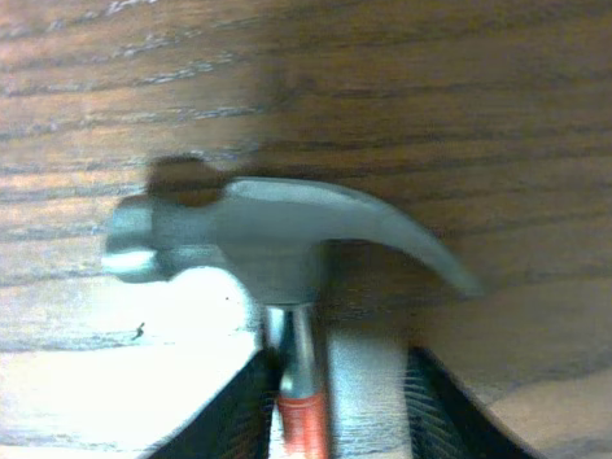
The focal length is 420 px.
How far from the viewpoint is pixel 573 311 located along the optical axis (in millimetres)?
88

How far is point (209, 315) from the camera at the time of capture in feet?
0.316

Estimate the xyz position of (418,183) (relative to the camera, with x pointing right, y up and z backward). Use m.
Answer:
(0.023, 0.009, -0.083)

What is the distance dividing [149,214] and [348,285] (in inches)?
1.73

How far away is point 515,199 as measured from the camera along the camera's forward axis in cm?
8.2

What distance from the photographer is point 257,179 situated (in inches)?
3.36

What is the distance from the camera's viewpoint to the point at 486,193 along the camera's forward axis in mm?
82

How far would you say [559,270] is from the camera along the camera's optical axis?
0.281ft

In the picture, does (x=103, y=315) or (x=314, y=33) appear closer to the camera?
(x=314, y=33)

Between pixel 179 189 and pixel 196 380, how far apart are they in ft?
0.151

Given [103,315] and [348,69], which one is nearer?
[348,69]

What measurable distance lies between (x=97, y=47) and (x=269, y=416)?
0.268ft

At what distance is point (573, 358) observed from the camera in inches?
3.59

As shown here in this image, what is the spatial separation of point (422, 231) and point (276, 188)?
0.031 meters

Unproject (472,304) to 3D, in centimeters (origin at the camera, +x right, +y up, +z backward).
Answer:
(3.7, -1.6, -9.0)

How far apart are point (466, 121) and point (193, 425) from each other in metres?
0.071

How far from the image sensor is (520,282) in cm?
8.7

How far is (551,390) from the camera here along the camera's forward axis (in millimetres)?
94

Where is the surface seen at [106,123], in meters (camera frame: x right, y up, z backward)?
(-0.039, 0.021, -0.086)

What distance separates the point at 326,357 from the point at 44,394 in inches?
2.75
